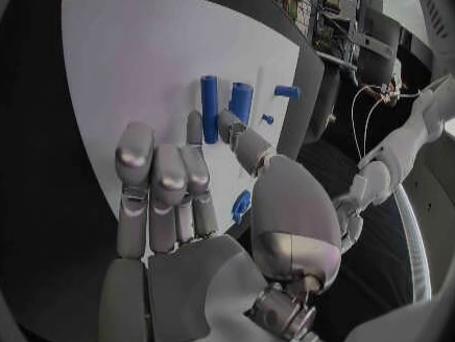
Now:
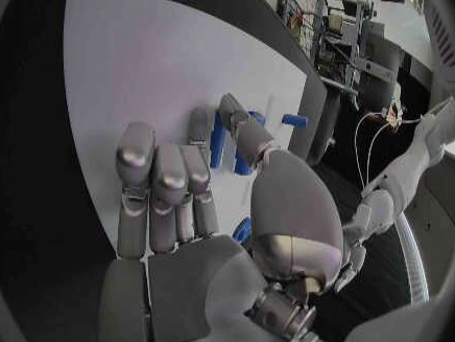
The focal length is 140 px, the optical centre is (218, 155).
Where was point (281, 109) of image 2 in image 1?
[272, 80]
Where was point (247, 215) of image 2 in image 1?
[246, 189]
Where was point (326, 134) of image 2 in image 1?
[325, 111]
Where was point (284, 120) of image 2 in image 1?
[276, 92]
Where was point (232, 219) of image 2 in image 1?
[230, 191]
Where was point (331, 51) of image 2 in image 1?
[329, 26]
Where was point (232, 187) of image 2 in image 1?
[229, 161]
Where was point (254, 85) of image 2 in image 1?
[243, 58]
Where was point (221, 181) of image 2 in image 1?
[217, 152]
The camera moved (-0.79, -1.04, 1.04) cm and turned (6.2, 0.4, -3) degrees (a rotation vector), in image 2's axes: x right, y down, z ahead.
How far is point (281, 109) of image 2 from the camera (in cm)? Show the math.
Match in image 1: (272, 80)
Lens distortion: too large to triangulate
Depth: about 22.4 cm
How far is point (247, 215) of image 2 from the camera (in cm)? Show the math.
Match in image 1: (246, 189)
Lens distortion: too large to triangulate
Depth: about 31.7 cm
